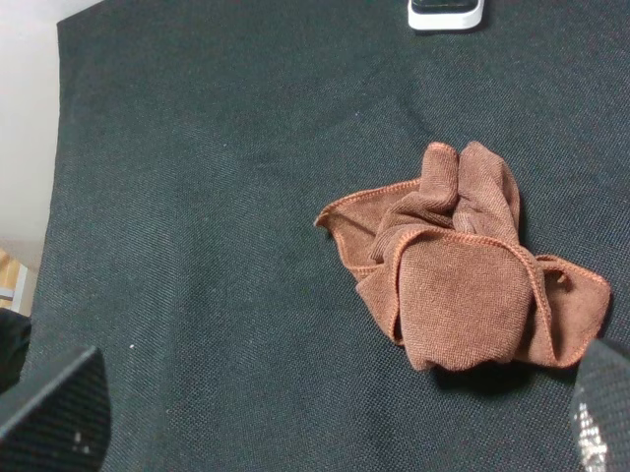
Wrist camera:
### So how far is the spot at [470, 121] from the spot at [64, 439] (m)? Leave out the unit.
0.402

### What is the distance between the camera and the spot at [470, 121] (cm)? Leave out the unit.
44.2

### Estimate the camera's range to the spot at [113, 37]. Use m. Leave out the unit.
0.591

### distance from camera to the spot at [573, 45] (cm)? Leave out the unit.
45.5

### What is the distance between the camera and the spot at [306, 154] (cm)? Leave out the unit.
46.0

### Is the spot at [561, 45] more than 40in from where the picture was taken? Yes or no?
no

